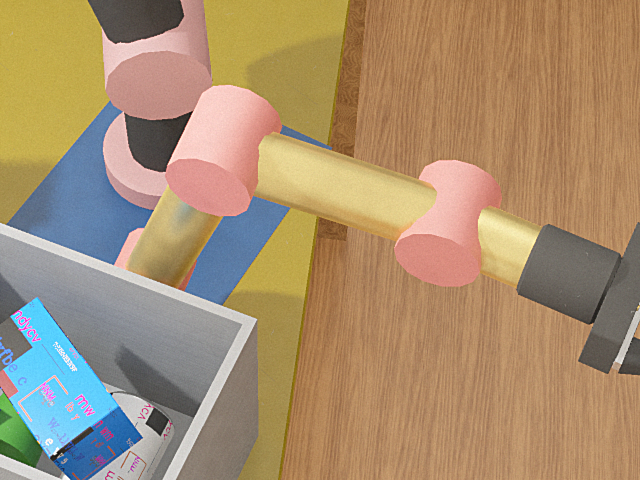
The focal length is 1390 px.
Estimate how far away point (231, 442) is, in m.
1.23
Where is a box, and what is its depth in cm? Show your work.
Pixel: (60, 395)
Edge pixels: (22, 418), (90, 367)
Span in pixels = √((90 - 22)² + (418 - 367)²) = 85 px
Real span ≈ 6.9 cm
Distance = focal length · real span / span in pixels = 1390 · 6.9 / 85 = 112.8 cm
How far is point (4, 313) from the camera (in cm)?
132.5
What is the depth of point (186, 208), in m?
1.11
